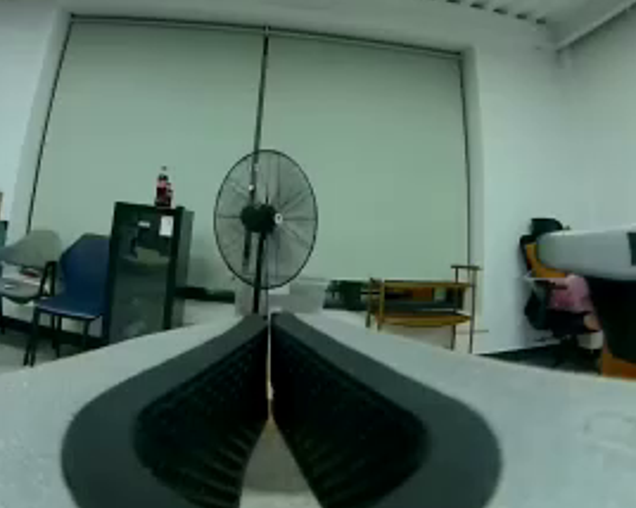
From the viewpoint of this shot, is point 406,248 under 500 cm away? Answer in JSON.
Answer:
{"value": true}
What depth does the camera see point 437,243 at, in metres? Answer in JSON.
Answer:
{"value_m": 2.878}
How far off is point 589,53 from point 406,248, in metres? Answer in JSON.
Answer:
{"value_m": 2.502}
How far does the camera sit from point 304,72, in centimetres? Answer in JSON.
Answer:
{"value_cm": 258.5}
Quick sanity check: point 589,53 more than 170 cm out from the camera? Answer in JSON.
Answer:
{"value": true}
